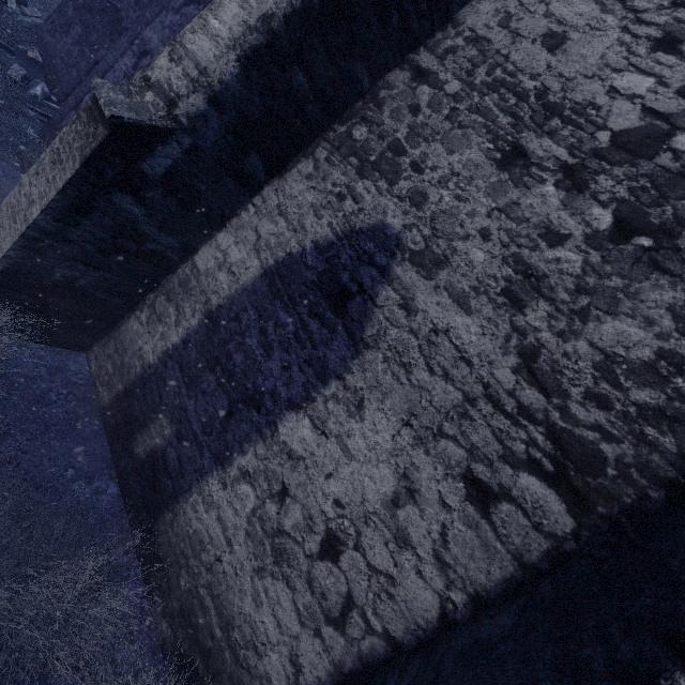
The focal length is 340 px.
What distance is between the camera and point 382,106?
3.06m

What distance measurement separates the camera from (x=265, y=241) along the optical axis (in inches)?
126

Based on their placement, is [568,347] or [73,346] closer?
[568,347]

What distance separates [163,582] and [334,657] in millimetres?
1510

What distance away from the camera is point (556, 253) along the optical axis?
87.3 inches

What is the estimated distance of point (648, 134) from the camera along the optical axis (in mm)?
2178

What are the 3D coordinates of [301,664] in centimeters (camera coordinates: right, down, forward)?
(-27, 207, 221)

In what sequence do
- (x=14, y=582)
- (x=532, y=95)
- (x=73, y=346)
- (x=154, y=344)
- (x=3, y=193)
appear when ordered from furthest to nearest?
(x=3, y=193) → (x=73, y=346) → (x=154, y=344) → (x=532, y=95) → (x=14, y=582)

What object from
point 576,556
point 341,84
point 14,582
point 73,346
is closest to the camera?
point 576,556

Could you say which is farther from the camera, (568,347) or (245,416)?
(245,416)

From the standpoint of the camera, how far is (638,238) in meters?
2.06

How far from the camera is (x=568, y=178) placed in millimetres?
2299

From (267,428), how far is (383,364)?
107cm

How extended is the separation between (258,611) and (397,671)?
104 centimetres

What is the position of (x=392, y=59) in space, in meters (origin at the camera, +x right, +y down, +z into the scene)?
(0.44, -2.52, 3.05)

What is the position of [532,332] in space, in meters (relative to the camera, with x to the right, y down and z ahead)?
(1.20, -0.06, 2.16)

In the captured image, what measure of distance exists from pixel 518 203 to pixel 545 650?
2.44 m

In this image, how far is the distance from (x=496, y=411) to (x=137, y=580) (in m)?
3.10

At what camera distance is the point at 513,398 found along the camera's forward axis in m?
2.11

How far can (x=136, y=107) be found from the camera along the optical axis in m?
2.57

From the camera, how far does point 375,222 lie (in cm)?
280

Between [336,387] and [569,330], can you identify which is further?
[336,387]

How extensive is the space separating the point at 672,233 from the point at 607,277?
1.35ft
